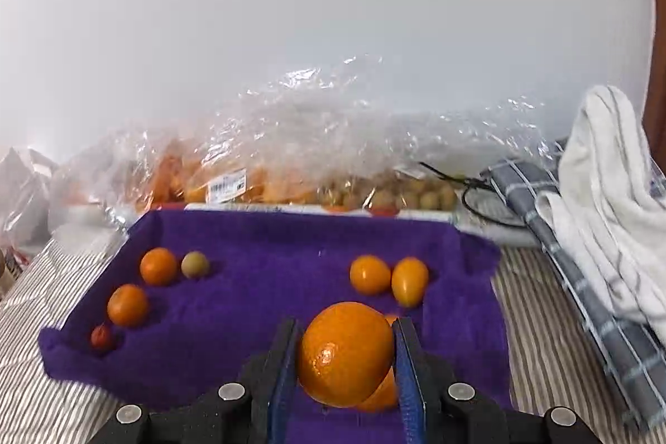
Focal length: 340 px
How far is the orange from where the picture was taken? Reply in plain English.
About 0.099 m.

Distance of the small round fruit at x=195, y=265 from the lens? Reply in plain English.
Estimated at 0.305 m.

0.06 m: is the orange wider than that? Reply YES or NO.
NO

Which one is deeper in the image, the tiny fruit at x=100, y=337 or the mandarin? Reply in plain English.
My answer is the mandarin.

